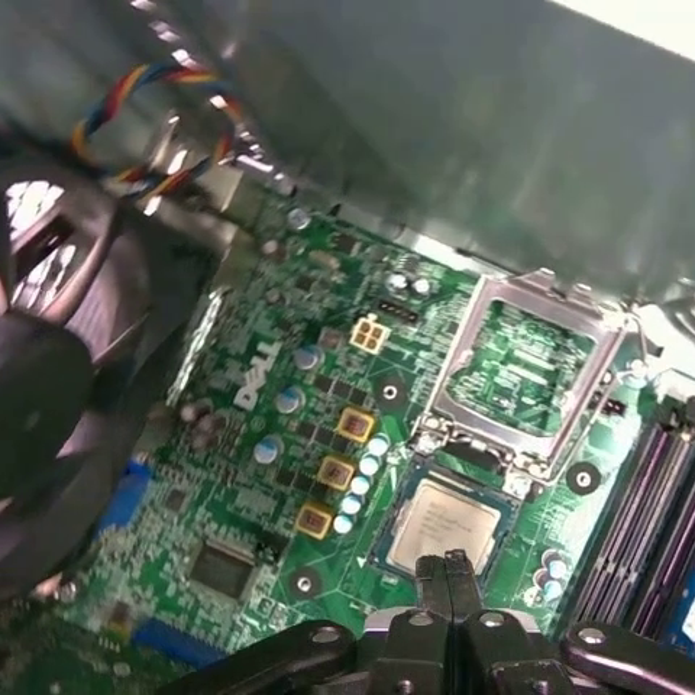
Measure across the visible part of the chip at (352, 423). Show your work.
Physical size ≈ 1.2 cm
Edges: (339, 419), (372, 430)
Apparent size = √((372 - 339)² + (430 - 419)²) = 35 px
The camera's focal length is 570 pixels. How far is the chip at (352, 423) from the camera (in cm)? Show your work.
Distance = focal length · physical size / apparent size = 570 · 1.2 / 35 = 19.5 cm
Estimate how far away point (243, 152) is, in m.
0.21
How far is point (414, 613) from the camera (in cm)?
11.1
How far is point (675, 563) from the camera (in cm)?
19.4
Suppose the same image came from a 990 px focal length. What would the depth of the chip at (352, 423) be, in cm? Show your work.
Distance = focal length · physical size / apparent size = 990 · 1.2 / 35 = 33.9 cm
